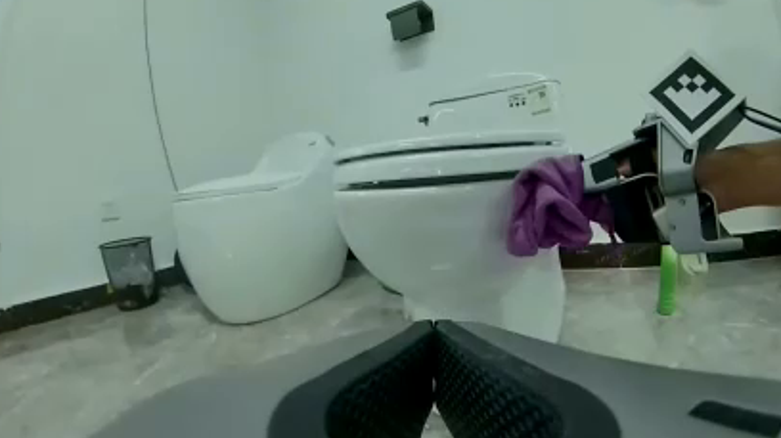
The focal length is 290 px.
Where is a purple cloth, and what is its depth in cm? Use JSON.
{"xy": [552, 211], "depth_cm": 27.3}
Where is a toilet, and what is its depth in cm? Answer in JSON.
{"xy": [259, 238], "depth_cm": 77.9}
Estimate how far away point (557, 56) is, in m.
0.970
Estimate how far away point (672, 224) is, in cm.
19.8
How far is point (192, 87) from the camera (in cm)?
125.8
